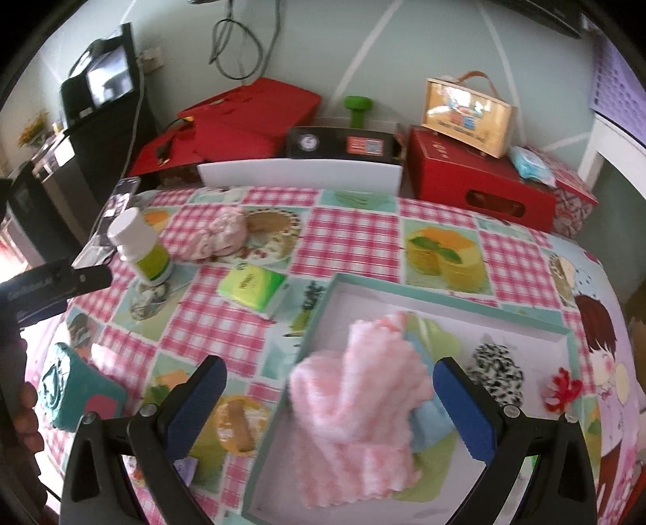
Question: What's the distance between the tray located at (464, 320) and the pink fluffy cloth located at (356, 404)? (in meters) Tell me briefly.
Answer: approx 0.160 m

Question: Checking: how far is the pink fluffy cloth located at (356, 404) from my camera right now? (in meters) Tell me briefly.
Answer: 0.121 m, roughly.

Question: Tell me how far into the scene the tray located at (464, 320) sits, measured from the camera. (in meters) Tell me briefly.
Answer: That's 0.218 m.

Question: How far is it from the spot at pixel (442, 198) over to the spot at pixel (338, 306)? (in meters) Tell me briefly.
Answer: That's roughly 0.316 m.

Question: Report the depth value at the spot at pixel (266, 237). (in meters) Tell me briefly.
Answer: It's about 0.323 m away.

Question: Please give distance of the spot at pixel (499, 336) from the spot at pixel (309, 227). (in meters) Tell me briefly.
Answer: 0.266 m

Question: Going by depth from the camera, is the spot at pixel (499, 336) the nearer one relative to the spot at pixel (442, 198)?
Answer: yes

Question: between the spot at pixel (338, 306) and the spot at pixel (384, 246) which is further from camera
Tell me briefly.
Answer: the spot at pixel (384, 246)

